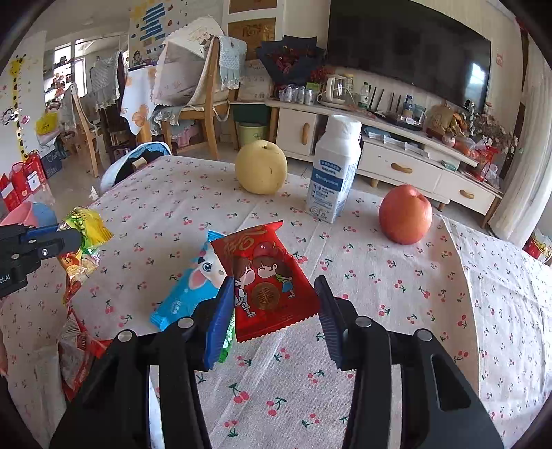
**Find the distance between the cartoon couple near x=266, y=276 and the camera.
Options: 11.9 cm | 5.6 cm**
11.9 cm

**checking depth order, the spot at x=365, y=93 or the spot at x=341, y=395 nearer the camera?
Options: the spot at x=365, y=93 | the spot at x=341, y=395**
the spot at x=341, y=395

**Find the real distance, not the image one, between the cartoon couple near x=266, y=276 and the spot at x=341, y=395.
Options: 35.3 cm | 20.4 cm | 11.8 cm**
11.8 cm

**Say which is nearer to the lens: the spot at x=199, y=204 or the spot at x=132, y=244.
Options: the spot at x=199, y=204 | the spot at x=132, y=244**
the spot at x=132, y=244

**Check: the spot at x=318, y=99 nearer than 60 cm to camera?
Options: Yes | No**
No

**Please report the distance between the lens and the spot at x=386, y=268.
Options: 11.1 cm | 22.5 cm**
22.5 cm

